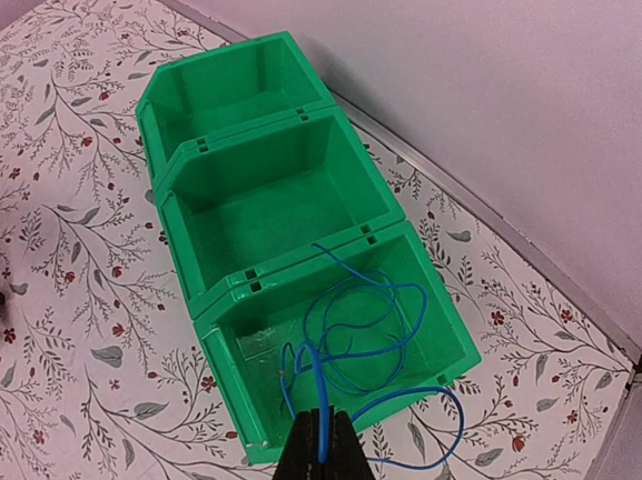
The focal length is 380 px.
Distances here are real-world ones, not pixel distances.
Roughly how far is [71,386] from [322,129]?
0.326 meters

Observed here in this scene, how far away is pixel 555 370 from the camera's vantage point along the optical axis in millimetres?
323

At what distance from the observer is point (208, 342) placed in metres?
0.274

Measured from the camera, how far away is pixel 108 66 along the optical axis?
42.6 cm

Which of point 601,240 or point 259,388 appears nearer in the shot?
point 259,388

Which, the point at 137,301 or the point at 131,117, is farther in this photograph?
the point at 131,117

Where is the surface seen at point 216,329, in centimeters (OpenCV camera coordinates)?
(-7.7, 6.6, 26.8)

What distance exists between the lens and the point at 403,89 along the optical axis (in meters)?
0.374

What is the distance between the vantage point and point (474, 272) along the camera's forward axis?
35.6 centimetres

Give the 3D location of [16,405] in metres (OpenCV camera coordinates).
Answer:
(-0.290, 0.160, 0.257)

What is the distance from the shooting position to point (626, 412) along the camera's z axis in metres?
0.326

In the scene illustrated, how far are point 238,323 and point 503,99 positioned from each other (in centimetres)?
30.2

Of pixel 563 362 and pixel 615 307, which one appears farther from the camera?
pixel 615 307

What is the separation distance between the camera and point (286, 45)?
34.8cm

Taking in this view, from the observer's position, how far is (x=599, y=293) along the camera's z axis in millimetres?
362

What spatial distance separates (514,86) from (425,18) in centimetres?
9.9

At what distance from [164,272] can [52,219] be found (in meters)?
0.151
